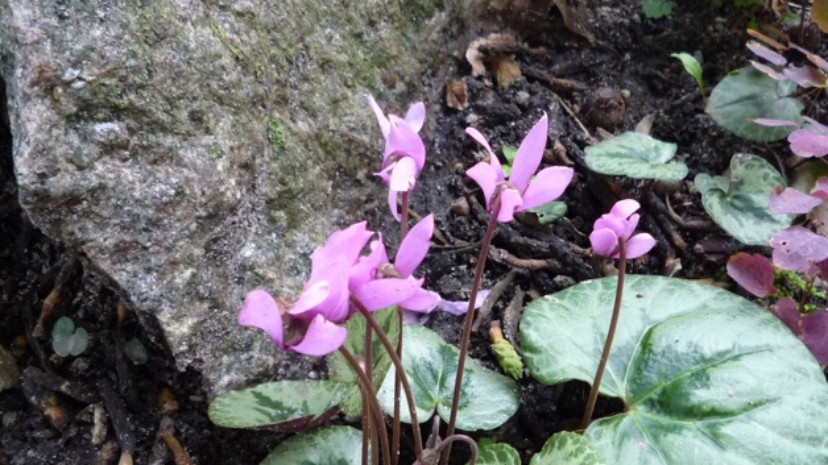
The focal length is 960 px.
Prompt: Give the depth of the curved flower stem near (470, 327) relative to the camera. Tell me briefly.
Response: I'd say 25.7 centimeters.

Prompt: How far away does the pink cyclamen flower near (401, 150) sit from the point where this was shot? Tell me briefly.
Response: It's roughly 23.4 centimeters from the lens.

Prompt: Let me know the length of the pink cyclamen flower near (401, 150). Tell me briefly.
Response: 2.8 centimeters end to end.

